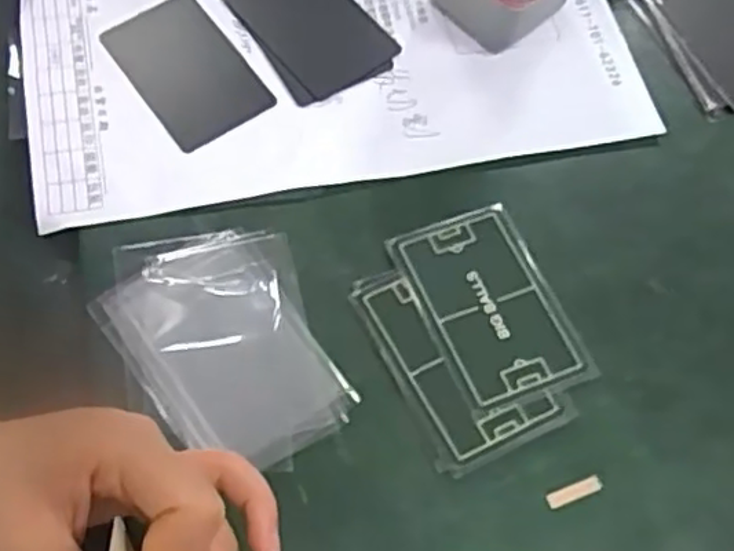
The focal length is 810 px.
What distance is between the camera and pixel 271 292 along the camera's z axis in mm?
343

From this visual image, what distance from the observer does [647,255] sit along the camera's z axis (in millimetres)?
382

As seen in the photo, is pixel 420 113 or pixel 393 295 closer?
pixel 393 295

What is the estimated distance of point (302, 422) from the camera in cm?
32.8

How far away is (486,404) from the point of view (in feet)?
1.115

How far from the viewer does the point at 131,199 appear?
366 mm

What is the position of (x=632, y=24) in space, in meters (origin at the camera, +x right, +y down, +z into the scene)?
(0.135, -0.130, 0.450)

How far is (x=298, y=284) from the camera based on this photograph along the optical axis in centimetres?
35.5

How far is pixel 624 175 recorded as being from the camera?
1.311ft

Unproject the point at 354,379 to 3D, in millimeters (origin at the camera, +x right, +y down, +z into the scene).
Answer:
(-6, 44, 342)

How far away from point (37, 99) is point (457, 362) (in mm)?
233

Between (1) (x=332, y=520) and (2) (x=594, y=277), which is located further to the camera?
(2) (x=594, y=277)

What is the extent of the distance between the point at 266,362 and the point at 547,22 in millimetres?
236

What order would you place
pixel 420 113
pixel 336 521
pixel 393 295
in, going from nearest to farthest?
pixel 336 521 → pixel 393 295 → pixel 420 113

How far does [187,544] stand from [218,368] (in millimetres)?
109

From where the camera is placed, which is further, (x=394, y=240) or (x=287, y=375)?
(x=394, y=240)

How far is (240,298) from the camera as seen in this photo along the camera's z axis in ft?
1.115

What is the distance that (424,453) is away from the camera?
329mm

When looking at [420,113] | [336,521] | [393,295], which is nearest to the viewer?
[336,521]

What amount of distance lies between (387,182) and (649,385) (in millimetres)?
142

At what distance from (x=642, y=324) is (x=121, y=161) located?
0.245 metres

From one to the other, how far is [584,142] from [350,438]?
18.5cm

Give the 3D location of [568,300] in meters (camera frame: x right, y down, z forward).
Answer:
(0.085, 0.012, 0.368)
